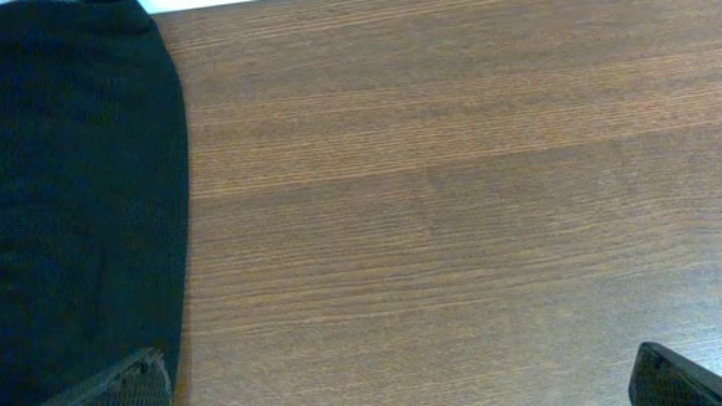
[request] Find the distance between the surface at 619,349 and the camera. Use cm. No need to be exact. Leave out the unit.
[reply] 34
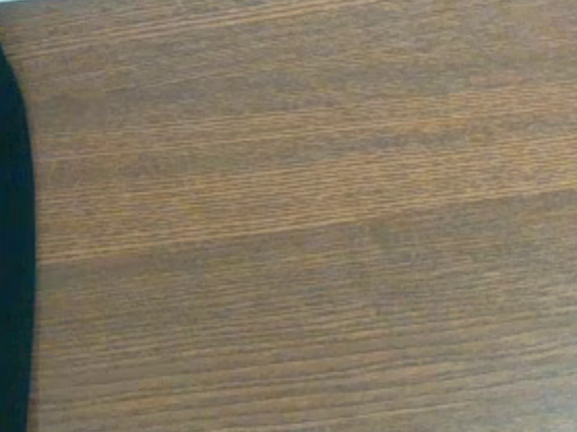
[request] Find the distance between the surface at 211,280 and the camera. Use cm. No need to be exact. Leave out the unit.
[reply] 36
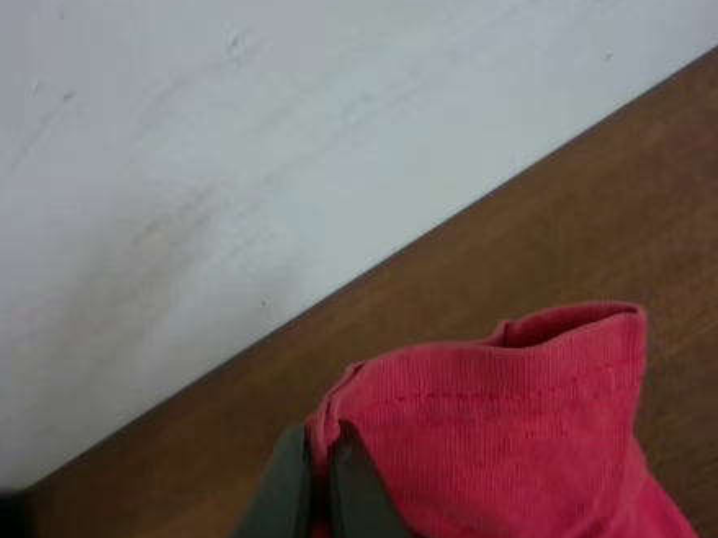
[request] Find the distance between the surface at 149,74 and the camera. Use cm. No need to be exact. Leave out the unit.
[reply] 21
